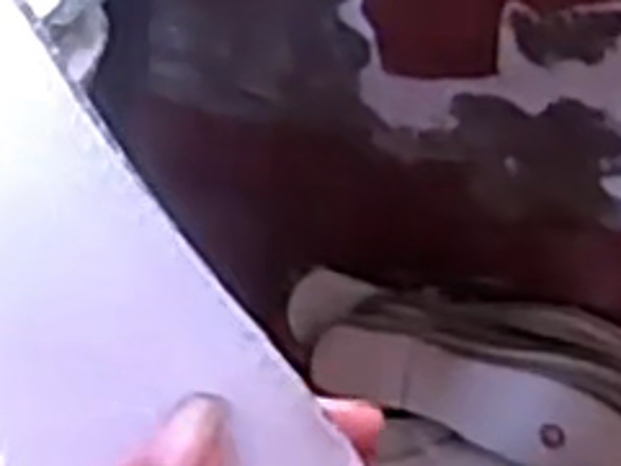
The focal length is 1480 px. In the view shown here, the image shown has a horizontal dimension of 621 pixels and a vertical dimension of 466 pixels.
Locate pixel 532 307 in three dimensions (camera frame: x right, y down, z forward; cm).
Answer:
(13.7, 4.7, 93.3)

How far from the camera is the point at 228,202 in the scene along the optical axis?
3.099ft

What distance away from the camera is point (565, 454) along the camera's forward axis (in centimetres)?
90.6

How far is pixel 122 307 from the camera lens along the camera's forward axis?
28.8 centimetres

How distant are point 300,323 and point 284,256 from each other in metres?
0.044

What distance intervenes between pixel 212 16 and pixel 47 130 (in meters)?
0.567

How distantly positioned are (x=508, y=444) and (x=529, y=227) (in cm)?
13.6

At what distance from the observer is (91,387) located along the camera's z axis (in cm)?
29.1

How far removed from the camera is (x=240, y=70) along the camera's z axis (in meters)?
0.864

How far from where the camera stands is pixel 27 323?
11.23 inches

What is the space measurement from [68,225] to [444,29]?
1.748ft

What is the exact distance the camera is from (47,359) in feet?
0.944

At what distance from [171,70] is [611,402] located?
0.327m

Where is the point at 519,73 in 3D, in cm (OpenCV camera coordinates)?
(11.0, -8.4, 80.4)

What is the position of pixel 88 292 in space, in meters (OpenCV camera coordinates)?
(-0.043, 0.011, 0.286)

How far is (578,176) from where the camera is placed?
0.852 metres

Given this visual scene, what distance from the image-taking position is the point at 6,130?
0.918 feet
